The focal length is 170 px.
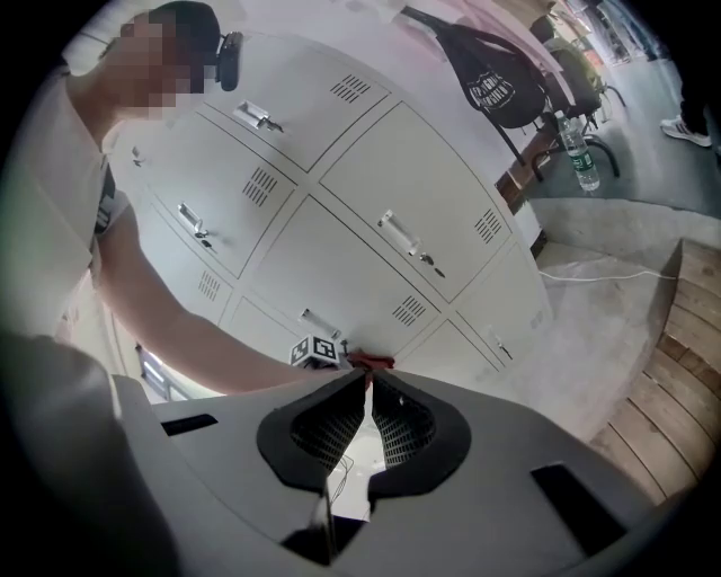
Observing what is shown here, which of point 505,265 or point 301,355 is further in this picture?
point 505,265

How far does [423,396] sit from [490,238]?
40.7 centimetres

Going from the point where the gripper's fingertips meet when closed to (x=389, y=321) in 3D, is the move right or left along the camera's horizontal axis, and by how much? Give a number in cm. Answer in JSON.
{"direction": "right", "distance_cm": 6.9}

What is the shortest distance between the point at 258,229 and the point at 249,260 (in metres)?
0.073

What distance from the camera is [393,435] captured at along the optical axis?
0.252 feet

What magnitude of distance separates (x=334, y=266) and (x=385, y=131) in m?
0.286

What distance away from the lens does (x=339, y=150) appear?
265 mm

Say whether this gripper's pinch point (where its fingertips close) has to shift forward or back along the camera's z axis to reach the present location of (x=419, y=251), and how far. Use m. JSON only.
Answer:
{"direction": "forward", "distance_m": 0.231}

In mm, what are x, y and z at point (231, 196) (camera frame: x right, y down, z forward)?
(-275, -191, 280)

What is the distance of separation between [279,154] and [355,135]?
0.487 ft

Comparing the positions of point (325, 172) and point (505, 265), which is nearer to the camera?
point (325, 172)

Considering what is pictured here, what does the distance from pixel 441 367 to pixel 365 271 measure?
1.219 feet

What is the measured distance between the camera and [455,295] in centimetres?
37.6

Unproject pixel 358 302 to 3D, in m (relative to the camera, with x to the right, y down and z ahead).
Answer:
(-0.009, 0.032, 0.373)

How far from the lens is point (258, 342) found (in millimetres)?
407

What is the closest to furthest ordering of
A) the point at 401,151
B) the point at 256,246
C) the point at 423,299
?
the point at 401,151 → the point at 256,246 → the point at 423,299

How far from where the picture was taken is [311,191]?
0.289 m

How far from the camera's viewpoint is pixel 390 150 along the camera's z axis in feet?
0.878

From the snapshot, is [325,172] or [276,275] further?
[276,275]

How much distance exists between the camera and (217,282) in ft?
1.124

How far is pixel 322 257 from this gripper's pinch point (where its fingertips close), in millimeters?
266

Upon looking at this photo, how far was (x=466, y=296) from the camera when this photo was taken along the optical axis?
0.378 meters

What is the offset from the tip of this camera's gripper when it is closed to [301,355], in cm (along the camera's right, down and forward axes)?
(-11.1, 7.7, 19.9)

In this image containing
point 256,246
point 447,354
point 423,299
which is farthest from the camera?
point 447,354

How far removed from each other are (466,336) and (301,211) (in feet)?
1.664

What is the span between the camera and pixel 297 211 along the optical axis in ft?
0.988

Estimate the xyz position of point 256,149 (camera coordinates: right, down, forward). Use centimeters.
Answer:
(-21.2, -27.7, 25.1)
